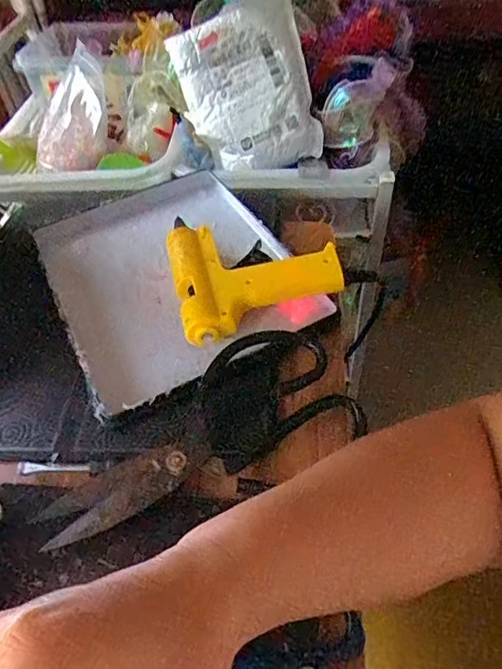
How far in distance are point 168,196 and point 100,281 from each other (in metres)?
0.118

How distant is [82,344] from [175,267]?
93mm

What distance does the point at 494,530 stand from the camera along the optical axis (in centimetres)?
25.2

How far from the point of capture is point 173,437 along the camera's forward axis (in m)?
0.307

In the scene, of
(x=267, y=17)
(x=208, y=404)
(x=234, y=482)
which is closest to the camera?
(x=234, y=482)

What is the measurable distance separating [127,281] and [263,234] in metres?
0.127

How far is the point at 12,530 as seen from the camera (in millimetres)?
286

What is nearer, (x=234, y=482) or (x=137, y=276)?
(x=234, y=482)

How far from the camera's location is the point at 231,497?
290mm

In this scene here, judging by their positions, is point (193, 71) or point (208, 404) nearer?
point (208, 404)

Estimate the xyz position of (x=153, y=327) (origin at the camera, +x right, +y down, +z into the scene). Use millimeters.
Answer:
(-77, -6, 387)

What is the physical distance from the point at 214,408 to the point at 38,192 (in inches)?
14.69

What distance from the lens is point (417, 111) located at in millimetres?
565

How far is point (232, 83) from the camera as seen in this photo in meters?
0.519

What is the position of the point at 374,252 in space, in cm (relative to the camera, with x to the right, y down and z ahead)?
(14.6, -9.7, 58.2)

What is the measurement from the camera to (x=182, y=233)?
409 mm

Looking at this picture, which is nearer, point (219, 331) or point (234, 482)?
point (234, 482)

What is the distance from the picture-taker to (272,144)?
528 mm

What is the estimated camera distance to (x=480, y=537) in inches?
9.83

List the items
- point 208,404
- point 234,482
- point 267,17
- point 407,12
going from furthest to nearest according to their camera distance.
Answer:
point 407,12
point 267,17
point 208,404
point 234,482

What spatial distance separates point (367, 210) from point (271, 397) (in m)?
0.299

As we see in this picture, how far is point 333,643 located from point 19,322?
31.2 centimetres

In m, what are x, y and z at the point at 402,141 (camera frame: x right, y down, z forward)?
(0.185, -0.235, 0.600)
